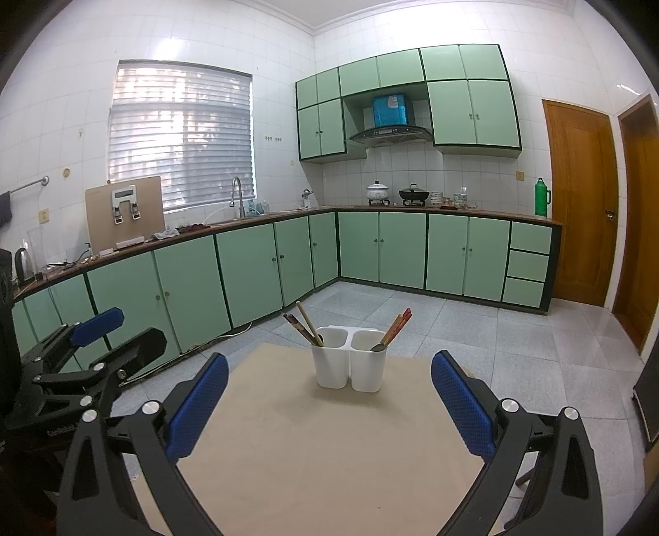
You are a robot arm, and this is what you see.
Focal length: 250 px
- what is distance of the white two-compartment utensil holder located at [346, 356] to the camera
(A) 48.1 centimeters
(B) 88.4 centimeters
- A
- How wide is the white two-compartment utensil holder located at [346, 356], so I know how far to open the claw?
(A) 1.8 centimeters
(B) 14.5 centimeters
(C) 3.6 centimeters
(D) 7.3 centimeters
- B
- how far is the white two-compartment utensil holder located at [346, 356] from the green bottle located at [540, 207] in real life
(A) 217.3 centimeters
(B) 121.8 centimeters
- A
